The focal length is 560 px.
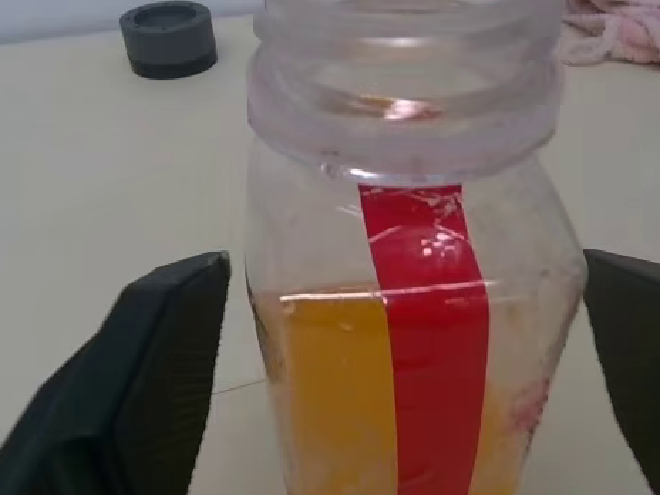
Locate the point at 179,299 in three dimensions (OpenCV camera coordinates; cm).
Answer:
(-2.0, 0.7, 7.7)

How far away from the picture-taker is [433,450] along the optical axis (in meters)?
0.081

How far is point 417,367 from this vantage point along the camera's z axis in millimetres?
73

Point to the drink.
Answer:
[329,433]

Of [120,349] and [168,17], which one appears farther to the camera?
[168,17]

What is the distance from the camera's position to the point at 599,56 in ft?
1.237

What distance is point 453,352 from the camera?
7.3cm

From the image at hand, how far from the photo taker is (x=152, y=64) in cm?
37.2

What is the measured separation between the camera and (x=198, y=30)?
14.76 inches

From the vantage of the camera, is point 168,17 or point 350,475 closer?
point 350,475

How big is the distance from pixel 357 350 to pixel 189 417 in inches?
1.04

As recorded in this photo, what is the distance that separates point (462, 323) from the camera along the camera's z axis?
72mm

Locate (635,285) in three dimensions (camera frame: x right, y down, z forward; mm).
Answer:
(45, 6, 81)

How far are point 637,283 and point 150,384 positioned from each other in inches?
2.69

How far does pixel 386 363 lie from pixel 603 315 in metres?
0.042

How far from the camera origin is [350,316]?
2.75 inches

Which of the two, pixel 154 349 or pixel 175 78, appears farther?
pixel 175 78

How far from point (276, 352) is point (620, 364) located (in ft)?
0.173
